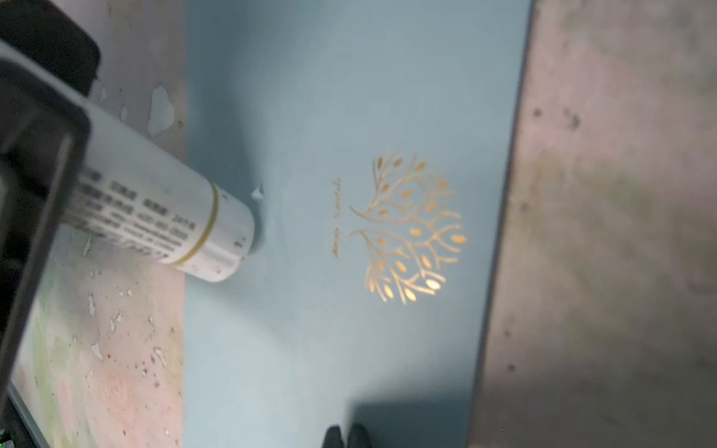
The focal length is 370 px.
range the glue stick at x=160, y=214 to point x=85, y=291: 0.168 m.
range point x=491, y=169 to point x=169, y=3: 0.129 m.
camera depth of the glue stick at x=160, y=214: 0.085 m.
point x=85, y=291 depth value: 0.205 m.
